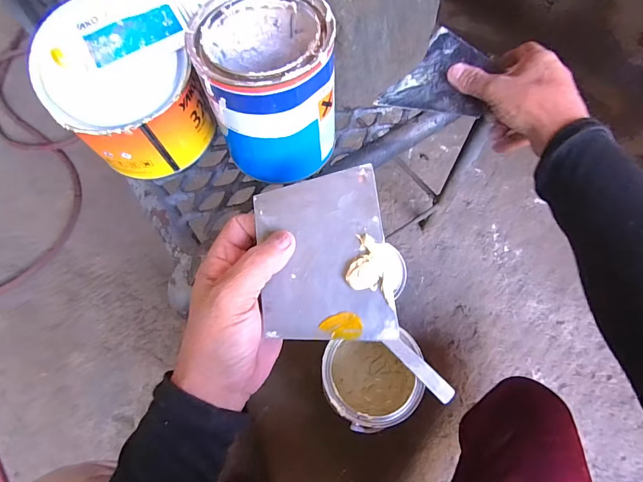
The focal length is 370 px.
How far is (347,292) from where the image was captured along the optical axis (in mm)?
252

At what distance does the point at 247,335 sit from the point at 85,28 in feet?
0.874

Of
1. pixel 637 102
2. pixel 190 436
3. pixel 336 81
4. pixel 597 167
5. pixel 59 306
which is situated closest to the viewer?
pixel 190 436

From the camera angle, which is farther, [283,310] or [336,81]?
[336,81]

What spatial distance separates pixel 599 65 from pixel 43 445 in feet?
6.067

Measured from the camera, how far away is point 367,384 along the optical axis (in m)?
0.726

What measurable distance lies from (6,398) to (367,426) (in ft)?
2.328

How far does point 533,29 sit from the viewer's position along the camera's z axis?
1445mm

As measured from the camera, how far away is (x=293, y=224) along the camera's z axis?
26.3 cm

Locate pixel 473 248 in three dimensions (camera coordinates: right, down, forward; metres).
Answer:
(0.341, 0.016, 0.833)

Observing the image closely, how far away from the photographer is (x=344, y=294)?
251 mm

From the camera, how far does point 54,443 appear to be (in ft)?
2.310

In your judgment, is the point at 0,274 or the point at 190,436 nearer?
the point at 190,436

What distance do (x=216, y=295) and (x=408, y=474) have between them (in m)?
0.627

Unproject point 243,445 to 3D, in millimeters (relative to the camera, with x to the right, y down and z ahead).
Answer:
(-130, 343, 625)

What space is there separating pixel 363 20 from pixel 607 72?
4.505ft

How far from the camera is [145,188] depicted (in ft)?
1.186

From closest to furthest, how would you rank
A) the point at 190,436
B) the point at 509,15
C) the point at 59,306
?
the point at 190,436
the point at 59,306
the point at 509,15

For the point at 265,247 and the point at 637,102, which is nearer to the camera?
the point at 265,247

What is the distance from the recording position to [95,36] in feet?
0.951

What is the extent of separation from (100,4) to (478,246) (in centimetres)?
78.0

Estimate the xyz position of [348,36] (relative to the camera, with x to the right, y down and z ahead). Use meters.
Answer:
(0.022, -0.165, 0.300)

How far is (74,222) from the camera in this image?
869 mm
